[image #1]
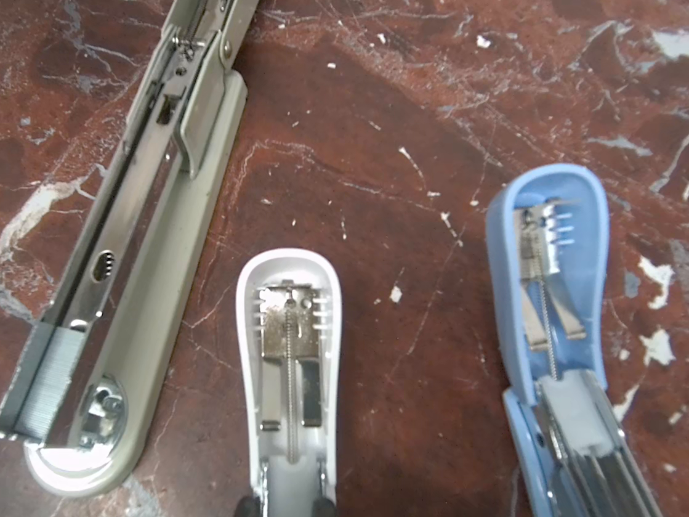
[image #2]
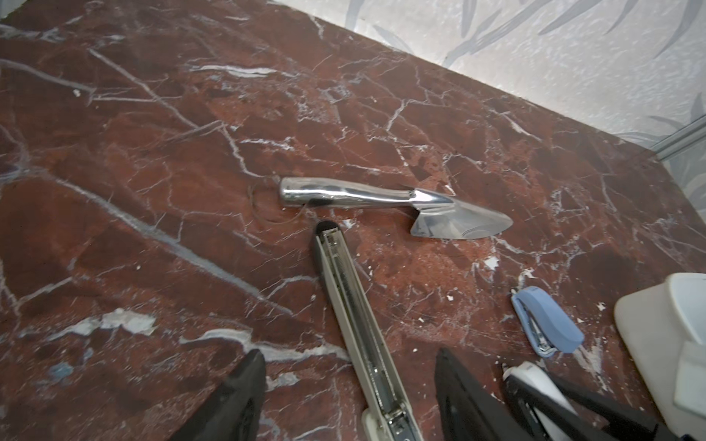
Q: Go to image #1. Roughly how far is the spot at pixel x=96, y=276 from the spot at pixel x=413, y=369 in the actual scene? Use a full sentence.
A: The spot at pixel x=96, y=276 and the spot at pixel x=413, y=369 sit about 0.103 meters from each other.
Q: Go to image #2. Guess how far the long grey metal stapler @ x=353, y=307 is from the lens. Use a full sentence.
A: The distance between the camera and the long grey metal stapler @ x=353, y=307 comes out to 0.198 meters.
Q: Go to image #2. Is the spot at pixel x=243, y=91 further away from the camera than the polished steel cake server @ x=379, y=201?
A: yep
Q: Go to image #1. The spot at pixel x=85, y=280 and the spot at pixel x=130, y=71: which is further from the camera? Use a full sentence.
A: Ranking the spot at pixel x=85, y=280 and the spot at pixel x=130, y=71 by depth, the farther comes out as the spot at pixel x=130, y=71.
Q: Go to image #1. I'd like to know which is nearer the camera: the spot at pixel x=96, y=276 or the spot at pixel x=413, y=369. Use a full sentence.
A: Between the spot at pixel x=96, y=276 and the spot at pixel x=413, y=369, the lens is nearest to the spot at pixel x=96, y=276.
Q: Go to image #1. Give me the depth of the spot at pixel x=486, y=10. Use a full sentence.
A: Relative to the camera, the spot at pixel x=486, y=10 sits at a depth of 0.200 meters.
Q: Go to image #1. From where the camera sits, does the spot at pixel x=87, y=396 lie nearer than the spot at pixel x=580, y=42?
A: yep
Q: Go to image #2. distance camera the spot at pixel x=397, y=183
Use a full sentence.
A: By my estimate, the spot at pixel x=397, y=183 is 0.309 meters from the camera.
